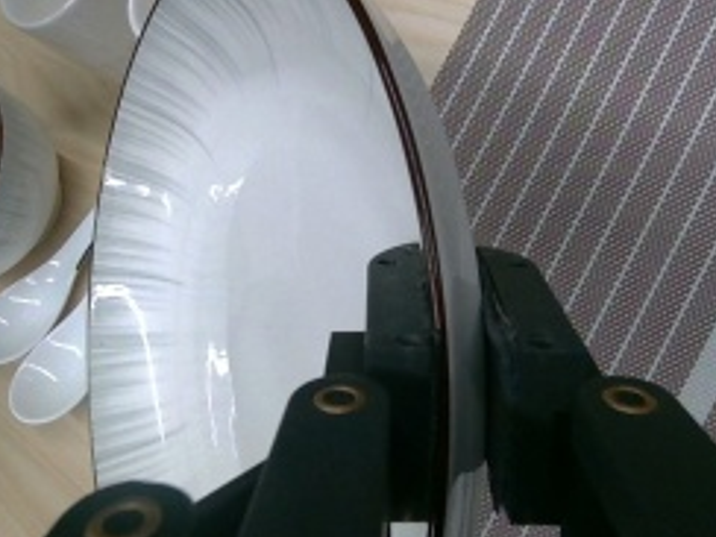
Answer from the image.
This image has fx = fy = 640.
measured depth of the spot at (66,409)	314 millimeters
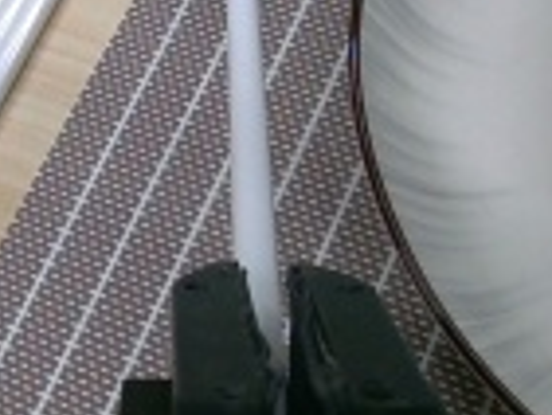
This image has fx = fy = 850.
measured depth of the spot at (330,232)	169 millimeters
